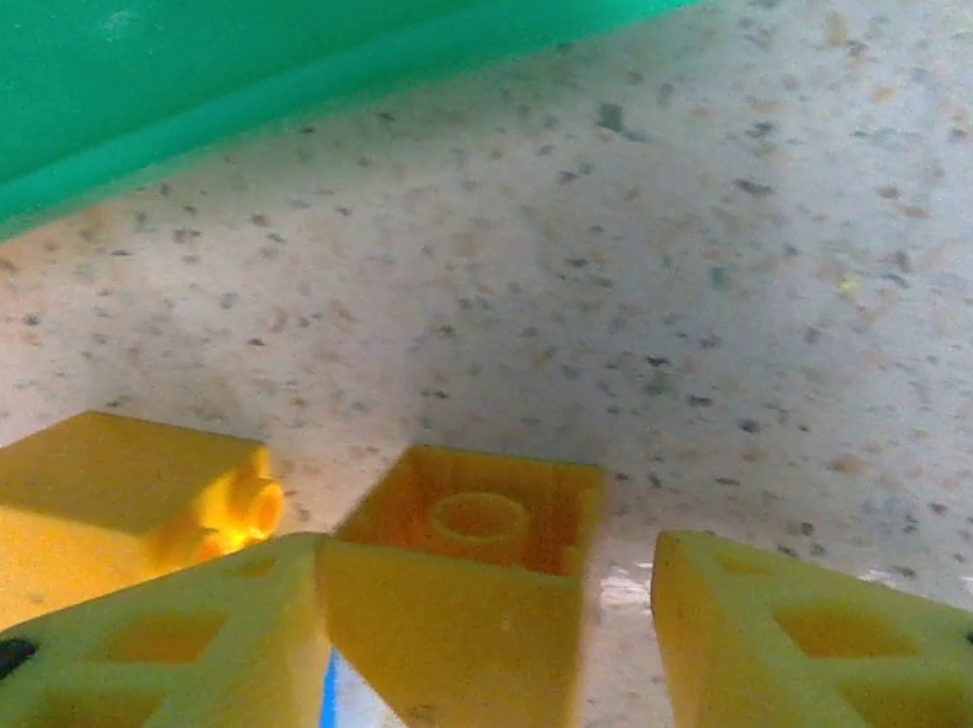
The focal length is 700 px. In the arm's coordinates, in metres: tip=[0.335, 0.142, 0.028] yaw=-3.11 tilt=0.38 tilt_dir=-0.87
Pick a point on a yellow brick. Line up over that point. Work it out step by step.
Yellow brick: at (463, 588)
Going straight down, the gripper lands at: (493, 567)
Gap right in the image ≈ 0.000 m
Gap up in the image ≈ 0.006 m (measured parallel to the ground, though from here the point appears below the landing spot)
Image right, in the arm's axes = (cos(yaw), sin(yaw)) = (cos(-3.11), sin(-3.11)) = (-1.000, -0.032)
Image up, in the arm's axes = (-sin(yaw), cos(yaw)) = (0.032, -1.000)
Move = gap right × image right + gap up × image up = 0.000 × (-1.000, -0.032) + 0.006 × (0.032, -1.000) = (0.000, -0.006) m
New position = tip + move = (0.335, 0.142) + (0.000, -0.006) = (0.335, 0.136) m
Distance to move = √(0.000² + (-0.006)²) = 0.006 m
Lined up before moving (within 0.02 m)? 0.006 < 0.02, so yes
